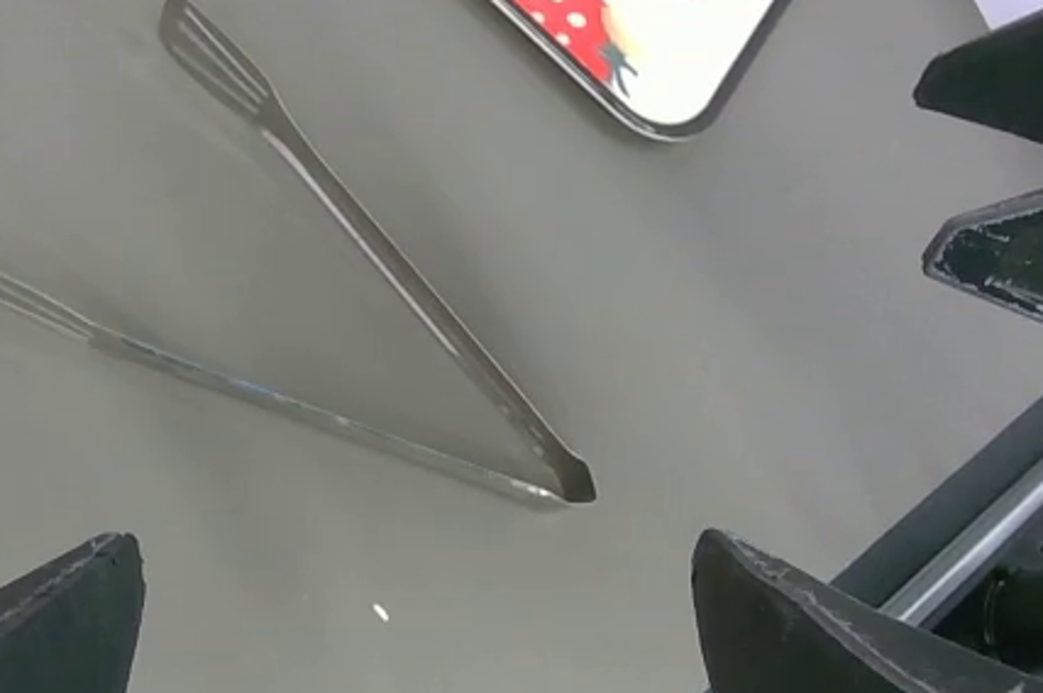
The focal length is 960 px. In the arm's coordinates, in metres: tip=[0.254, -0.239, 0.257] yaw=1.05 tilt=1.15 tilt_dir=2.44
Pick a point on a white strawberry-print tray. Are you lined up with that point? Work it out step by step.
White strawberry-print tray: pixel (658, 54)
Going straight down, the gripper lands at: (187, 621)
Error right in the image ≈ 0.222 m
Error up in the image ≈ 0.294 m
Image right, in the arm's axes = (cos(yaw), sin(yaw)) = (cos(1.05), sin(1.05)) = (0.498, 0.867)
Image up, in the arm's axes = (-sin(yaw), cos(yaw)) = (-0.867, 0.498)
Move = error right × image right + error up × image up = 0.222 × (0.498, 0.867) + 0.294 × (-0.867, 0.498) = (-0.144, 0.339) m
New position = tip + move = (0.254, -0.239) + (-0.144, 0.339) = (0.110, 0.100) m
Length of the move = √((-0.144)² + 0.339²) = 0.368 m
Lined up (within 0.02 m)? 0.368 ≥ 0.02, so no
